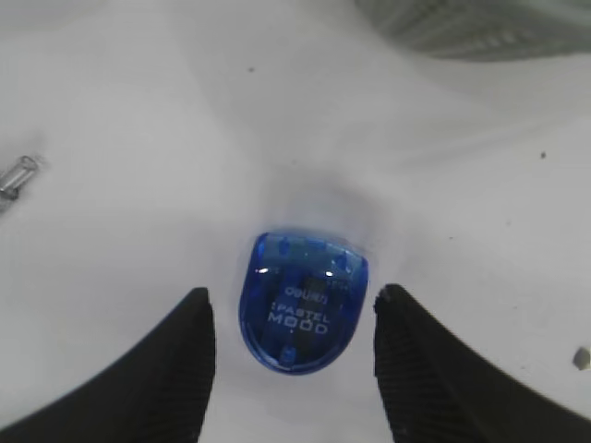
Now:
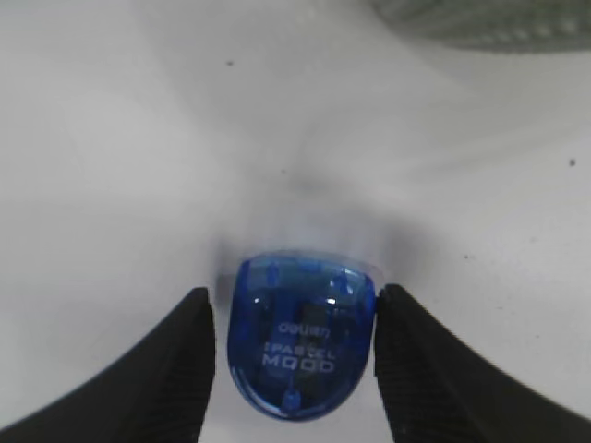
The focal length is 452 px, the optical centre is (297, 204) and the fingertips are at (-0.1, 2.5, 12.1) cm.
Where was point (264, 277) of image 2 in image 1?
[277, 249]
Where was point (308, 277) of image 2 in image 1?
[314, 252]
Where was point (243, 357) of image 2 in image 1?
[251, 314]
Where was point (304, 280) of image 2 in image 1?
[310, 256]
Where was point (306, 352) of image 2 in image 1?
[305, 314]
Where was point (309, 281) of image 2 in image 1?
[314, 258]
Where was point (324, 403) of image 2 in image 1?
[317, 361]
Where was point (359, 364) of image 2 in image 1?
[349, 330]
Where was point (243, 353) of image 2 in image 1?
[252, 310]
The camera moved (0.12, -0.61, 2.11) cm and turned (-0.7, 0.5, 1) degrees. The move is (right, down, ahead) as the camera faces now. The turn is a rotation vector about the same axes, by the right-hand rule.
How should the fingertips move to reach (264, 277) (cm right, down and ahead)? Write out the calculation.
Match in image 1: (277, 249)
Lens distortion: small
With the camera's turn undone = (277, 249) rotated by (0.7, -0.5, -1) degrees = (274, 244)
Parallax in y = 244 - 277 = -33 px
Pixels from centre = 244 - 204 = 40 px
Depth = (focal length * move down - pixels from centre * move ahead) / parallax = (452 * (-0.61) - 40 * 2.11) / (-33) = (-275.72 - 84.4) / (-33) = -360.12 / (-33) = 10.9 cm
Right of the camera = (x - centre x) * depth / focal length = (264 - 297) * 10.9 / 452 = -0.8 cm
Down from the camera = (y - centre y) * depth / focal length = (277 - 204) * 10.9 / 452 = 1.8 cm
Offset = (right, down, depth) - fingertips = (-0.8, 1.8, 10.9) - (-0.1, 2.5, 12.1) = (-0.7, -0.7, -1.2) cm
Between the fingers? maybe
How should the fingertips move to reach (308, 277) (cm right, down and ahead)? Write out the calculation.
Match in image 1: (314, 252)
Lens distortion: small
With the camera's turn undone = (314, 252) rotated by (0.7, -0.5, -1) degrees = (311, 246)
Parallax in y = 246 - 277 = -31 px
Pixels from centre = 246 - 204 = 42 px
Depth = (focal length * move down - pixels from centre * move ahead) / parallax = (452 * (-0.61) - 42 * 2.11) / (-31) = (-275.72 - 88.62) / (-31) = -364.34 / (-31) = 11.8 cm
Right of the camera = (x - centre x) * depth / focal length = (308 - 297) * 11.8 / 452 = 0.3 cm
Down from the camera = (y - centre y) * depth / focal length = (277 - 204) * 11.8 / 452 = 1.9 cm
Offset = (right, down, depth) - fingertips = (0.3, 1.9, 11.8) - (-0.1, 2.5, 12.1) = (0.4, -0.6, -0.3) cm
Between the fingers? yes
